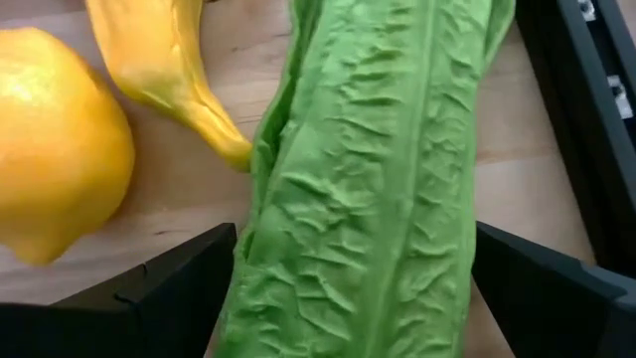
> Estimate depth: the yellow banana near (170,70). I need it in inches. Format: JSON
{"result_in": 3.9}
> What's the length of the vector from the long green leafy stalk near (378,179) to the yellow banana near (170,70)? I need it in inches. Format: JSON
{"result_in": 2.9}
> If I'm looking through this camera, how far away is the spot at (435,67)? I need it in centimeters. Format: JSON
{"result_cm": 8.0}
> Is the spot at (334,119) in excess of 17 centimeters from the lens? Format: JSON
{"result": false}
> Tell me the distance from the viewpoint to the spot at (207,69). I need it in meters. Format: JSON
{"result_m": 0.132}
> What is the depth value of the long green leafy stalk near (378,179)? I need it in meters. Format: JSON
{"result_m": 0.072}
